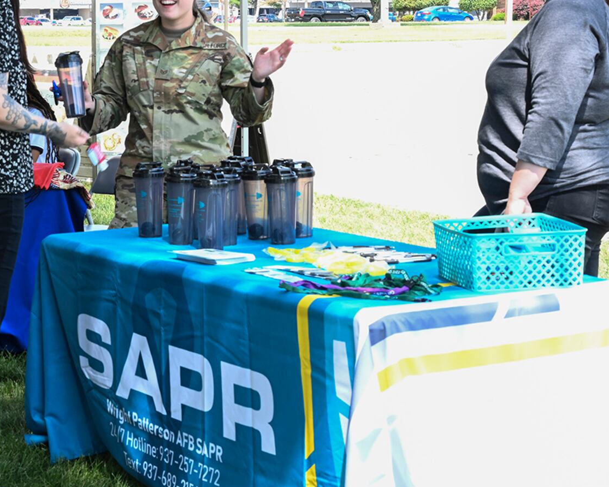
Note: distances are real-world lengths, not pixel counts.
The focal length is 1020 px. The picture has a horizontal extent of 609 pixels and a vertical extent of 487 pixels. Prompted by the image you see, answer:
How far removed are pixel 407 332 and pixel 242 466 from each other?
705 mm

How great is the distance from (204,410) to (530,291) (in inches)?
39.5

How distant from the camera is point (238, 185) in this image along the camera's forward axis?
3.24m

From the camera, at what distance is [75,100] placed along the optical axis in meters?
3.23

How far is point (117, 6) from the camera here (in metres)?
10.1

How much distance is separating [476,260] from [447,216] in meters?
5.70

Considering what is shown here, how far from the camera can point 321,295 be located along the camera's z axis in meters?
2.60

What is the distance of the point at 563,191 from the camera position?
3.07 m

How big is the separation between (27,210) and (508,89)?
269 centimetres

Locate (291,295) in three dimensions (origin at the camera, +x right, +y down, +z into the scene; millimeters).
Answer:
(-34, 133, 2643)

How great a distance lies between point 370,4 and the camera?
252 ft

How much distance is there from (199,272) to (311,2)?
68158 mm

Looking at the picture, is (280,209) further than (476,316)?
Yes

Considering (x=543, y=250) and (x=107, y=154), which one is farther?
(x=107, y=154)

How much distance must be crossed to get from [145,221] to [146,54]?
910 millimetres

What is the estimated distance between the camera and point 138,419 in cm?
323

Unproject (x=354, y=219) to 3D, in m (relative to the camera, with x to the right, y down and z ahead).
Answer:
(0.40, -0.19, 8.25)

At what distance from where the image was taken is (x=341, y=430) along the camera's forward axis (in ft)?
8.27

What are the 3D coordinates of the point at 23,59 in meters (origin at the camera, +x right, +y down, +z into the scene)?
(-0.86, -0.57, 3.10)

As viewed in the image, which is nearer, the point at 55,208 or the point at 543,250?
the point at 543,250

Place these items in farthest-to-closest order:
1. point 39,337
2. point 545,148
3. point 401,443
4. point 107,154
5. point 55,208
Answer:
1. point 107,154
2. point 55,208
3. point 39,337
4. point 545,148
5. point 401,443

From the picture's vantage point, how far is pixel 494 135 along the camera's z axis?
3.16m

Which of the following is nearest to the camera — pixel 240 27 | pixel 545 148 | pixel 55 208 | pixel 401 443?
pixel 401 443
